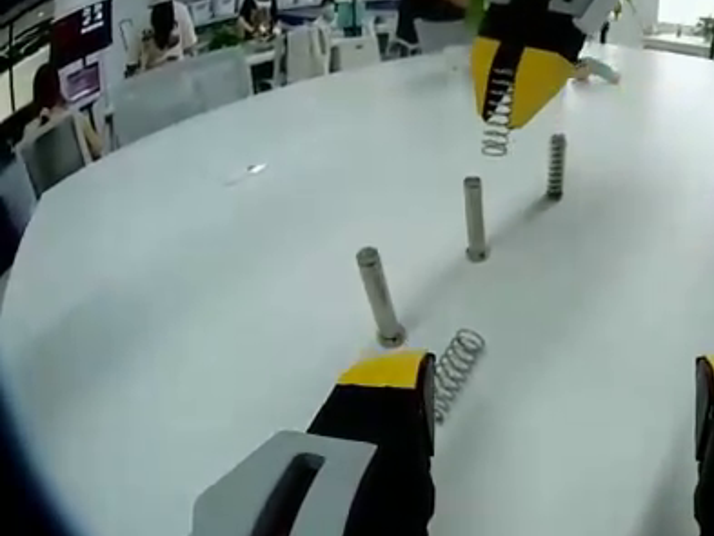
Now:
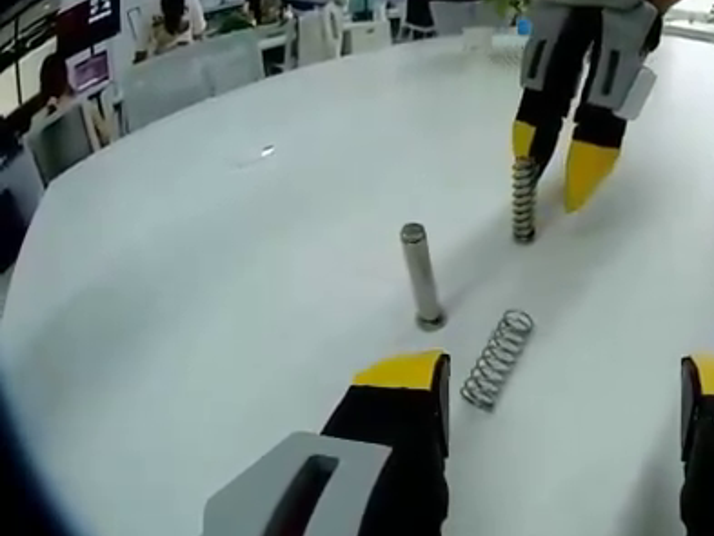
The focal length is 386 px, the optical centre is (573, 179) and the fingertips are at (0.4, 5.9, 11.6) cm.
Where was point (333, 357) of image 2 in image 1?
[306, 369]
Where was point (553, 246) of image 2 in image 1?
[509, 265]
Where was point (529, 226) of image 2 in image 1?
[484, 242]
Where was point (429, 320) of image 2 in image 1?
[389, 338]
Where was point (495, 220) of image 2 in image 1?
[453, 241]
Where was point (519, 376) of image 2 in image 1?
[469, 393]
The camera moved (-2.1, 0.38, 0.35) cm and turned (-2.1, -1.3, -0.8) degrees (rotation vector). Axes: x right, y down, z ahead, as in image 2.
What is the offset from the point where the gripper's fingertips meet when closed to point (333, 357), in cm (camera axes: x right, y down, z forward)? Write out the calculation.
Match in image 1: (306, 369)
Lens distortion: too large to triangulate
Depth by eye: about 14.7 cm
Right of the camera: about -11.7 cm
Down from the camera: about 8.7 cm
Offset = (right, down, depth) - fingertips = (-11.7, 8.7, 14.7) - (0.4, 5.9, 11.6) = (-12.1, 2.8, 3.1) cm
Would closing now pinch that exact spot? no
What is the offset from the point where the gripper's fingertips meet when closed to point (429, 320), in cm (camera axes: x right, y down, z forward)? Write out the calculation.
Match in image 1: (389, 338)
Lens distortion: too large to triangulate
Depth by eye: about 17.5 cm
Right of the camera: about -7.2 cm
Down from the camera: about 7.1 cm
Offset = (right, down, depth) - fingertips = (-7.2, 7.1, 17.5) - (0.4, 5.9, 11.6) = (-7.6, 1.2, 5.9) cm
Would closing now pinch that exact spot? no
